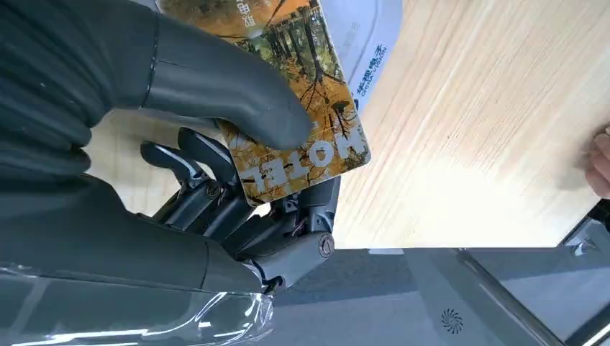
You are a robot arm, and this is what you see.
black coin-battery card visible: No.
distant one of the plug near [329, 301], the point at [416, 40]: No plug visible.
